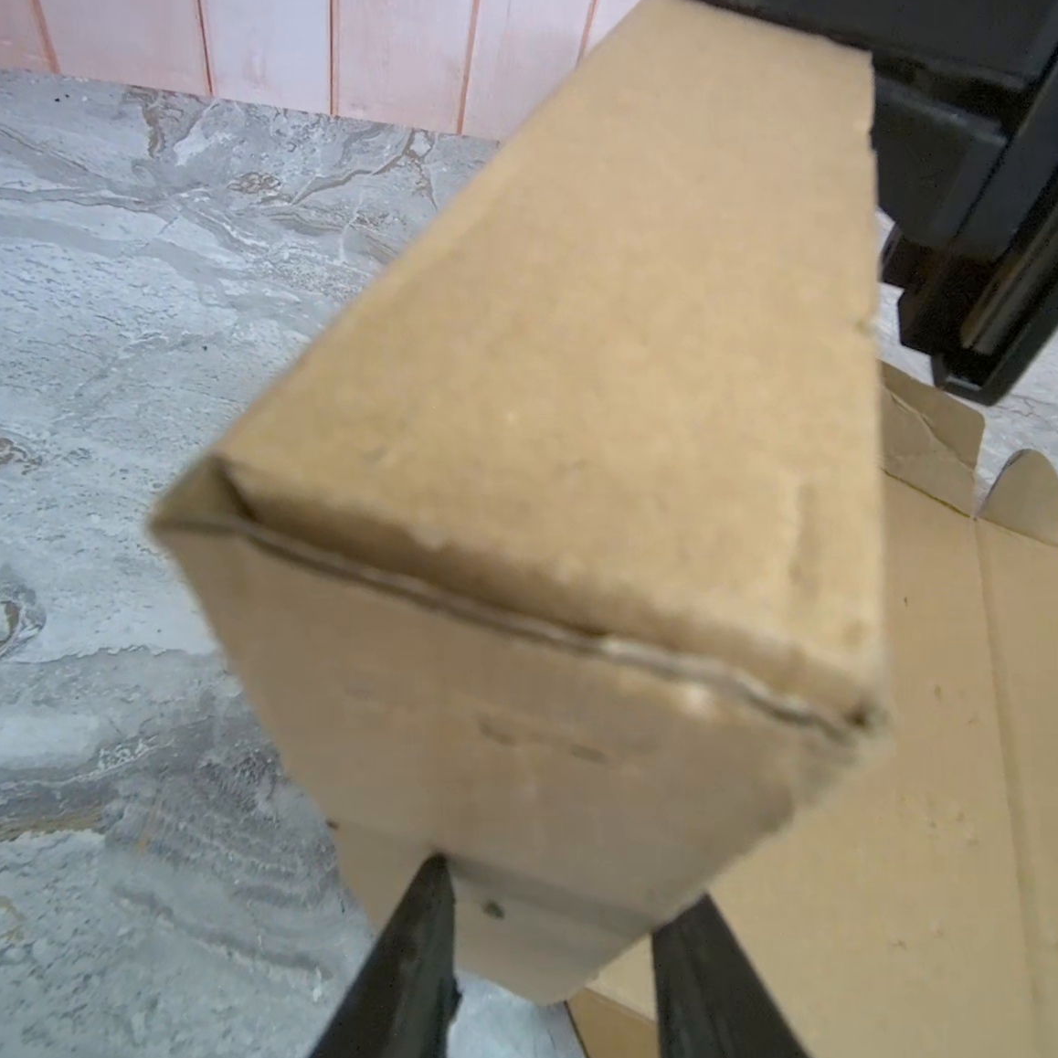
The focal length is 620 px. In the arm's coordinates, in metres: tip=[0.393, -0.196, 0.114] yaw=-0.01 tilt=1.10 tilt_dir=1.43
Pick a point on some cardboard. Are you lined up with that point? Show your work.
Cardboard: pixel (601, 513)
Spot straight below the gripper: (450, 942)
Error right in the picture ≈ -0.013 m (as if seen from straight overhead; perspective puts the point's pixel right of the landing spot)
Error up in the picture ≈ 0.015 m
Picture right, in the arm's axes = (cos(yaw), sin(yaw)) = (cos(-0.01), sin(-0.01)) = (1.000, -0.010)
Picture up, in the arm's axes = (-sin(yaw), cos(yaw)) = (0.010, 1.000)
Move = error right · picture right + error up · picture up = -0.013 · (1.000, -0.010) + 0.015 · (0.010, 1.000) = (-0.013, 0.015) m
Goal = tip + move = (0.393, -0.196) + (-0.013, 0.015) = (0.380, -0.181) m
Length of the move = √((-0.013)² + 0.015²) = 0.01985 m
Lined up (within 0.02 m)? 0.01985 < 0.02, so yes
